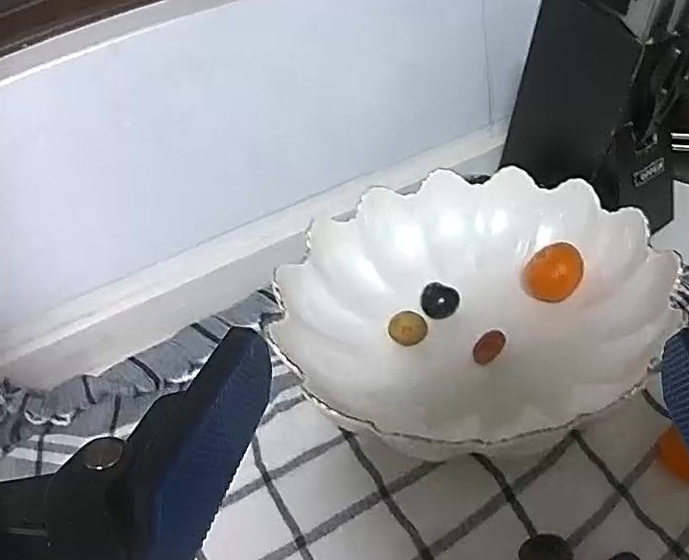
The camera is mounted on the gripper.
Input: Depth reading at point <539, 53>?
Output: 44.6 centimetres.
Input: Is a white scalloped bowl in the frame? Return a boolean.
Output: True
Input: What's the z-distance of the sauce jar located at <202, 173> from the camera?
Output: I'd need a view that shows the sauce jar, and this one doesn't.
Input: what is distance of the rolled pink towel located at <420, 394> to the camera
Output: The camera can't see the rolled pink towel from here.
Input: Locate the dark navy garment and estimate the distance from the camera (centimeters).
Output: I can't tell, because I don't see any dark navy garment.
